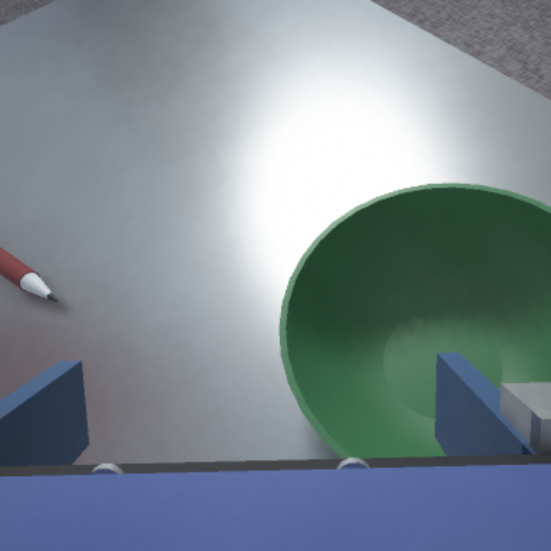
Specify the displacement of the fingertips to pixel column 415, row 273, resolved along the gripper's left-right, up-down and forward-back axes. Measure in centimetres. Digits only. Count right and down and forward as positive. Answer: [7.3, -1.1, 14.2]
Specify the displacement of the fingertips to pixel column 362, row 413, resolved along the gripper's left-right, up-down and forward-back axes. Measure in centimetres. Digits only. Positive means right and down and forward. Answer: [3.9, 4.9, 9.7]
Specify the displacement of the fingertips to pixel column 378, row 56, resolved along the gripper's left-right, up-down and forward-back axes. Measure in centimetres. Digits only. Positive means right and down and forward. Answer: [7.5, -16.8, 29.5]
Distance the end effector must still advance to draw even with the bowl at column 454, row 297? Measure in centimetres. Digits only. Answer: 13.7
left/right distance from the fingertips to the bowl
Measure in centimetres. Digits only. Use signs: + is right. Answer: 9.4
